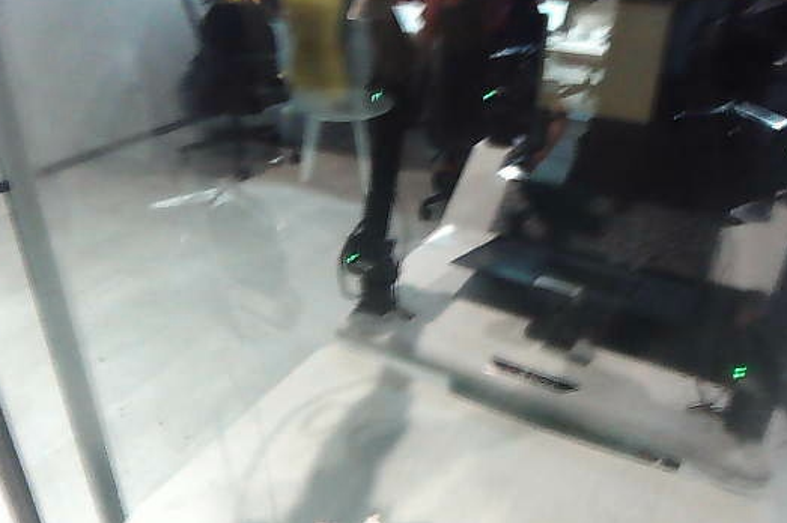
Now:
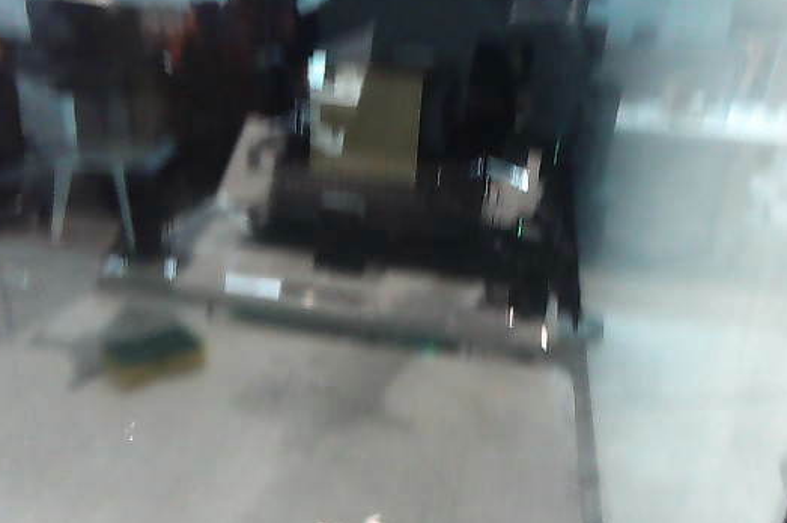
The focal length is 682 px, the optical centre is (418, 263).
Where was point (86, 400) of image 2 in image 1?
[328, 481]
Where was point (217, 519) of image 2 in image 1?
out of view
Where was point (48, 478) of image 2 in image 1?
out of view
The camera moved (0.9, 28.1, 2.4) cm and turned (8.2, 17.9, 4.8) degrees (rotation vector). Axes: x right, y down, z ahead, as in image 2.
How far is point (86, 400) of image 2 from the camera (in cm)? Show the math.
Same point in image 1: (328, 481)
Lens distortion: small
With the camera's turn undone = (328, 481) rotated by (-8.2, -17.9, -4.8) degrees = (107, 641)
Disparity in y = 641 - 400 = 241 px
Pixels from centre = 641 - 263 = 378 px
Depth = (focal length × move down - pixels from centre × move ahead) / disparity = (682 × 28.1 - 378 × 2.4) / 241 = (19164.2 - 907.2) / 241 = 18257 / 241 = 75.8 cm
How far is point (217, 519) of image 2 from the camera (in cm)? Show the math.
Same point in image 1: out of view, so can't triangulate
Estimated depth ≈ 60.2 cm
